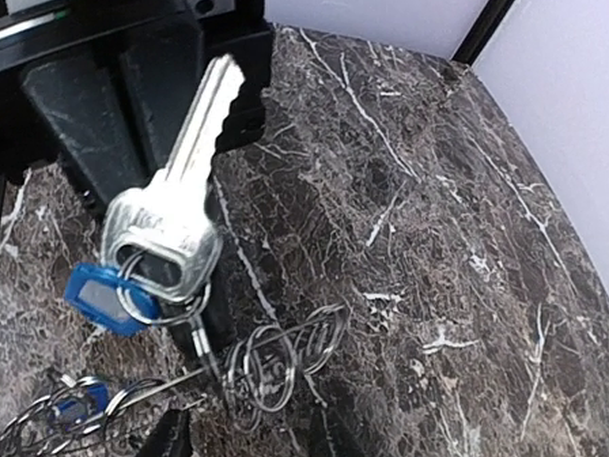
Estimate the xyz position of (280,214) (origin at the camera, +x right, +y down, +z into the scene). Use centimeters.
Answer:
(-2.1, -1.3, 41.8)

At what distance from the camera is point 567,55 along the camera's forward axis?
63.3 centimetres

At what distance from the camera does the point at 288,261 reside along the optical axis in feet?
1.29

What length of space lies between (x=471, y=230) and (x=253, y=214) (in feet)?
0.84

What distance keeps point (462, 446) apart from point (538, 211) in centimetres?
37.0

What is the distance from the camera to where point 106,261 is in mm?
94

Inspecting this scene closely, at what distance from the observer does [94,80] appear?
0.321ft

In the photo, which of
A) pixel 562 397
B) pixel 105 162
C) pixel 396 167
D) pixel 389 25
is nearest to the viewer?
pixel 105 162

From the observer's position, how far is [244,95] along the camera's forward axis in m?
0.15

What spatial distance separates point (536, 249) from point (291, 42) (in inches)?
16.56

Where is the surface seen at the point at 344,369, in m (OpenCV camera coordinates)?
(0.033, 0.110, 0.354)

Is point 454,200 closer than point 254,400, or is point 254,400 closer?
point 254,400

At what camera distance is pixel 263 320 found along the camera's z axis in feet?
1.15

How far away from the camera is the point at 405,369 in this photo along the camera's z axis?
1.230 feet

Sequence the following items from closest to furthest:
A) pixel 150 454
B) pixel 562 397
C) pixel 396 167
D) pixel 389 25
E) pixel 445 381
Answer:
pixel 150 454
pixel 445 381
pixel 562 397
pixel 396 167
pixel 389 25

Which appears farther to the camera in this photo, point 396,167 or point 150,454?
point 396,167

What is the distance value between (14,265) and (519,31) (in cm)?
81.9

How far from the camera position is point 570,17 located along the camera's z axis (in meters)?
0.62

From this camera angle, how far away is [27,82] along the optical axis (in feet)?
0.31

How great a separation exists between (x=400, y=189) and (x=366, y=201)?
0.180ft

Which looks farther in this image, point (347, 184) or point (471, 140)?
point (471, 140)

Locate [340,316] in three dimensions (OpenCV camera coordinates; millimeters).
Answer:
(30, 72, 381)

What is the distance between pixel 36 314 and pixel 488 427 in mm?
379
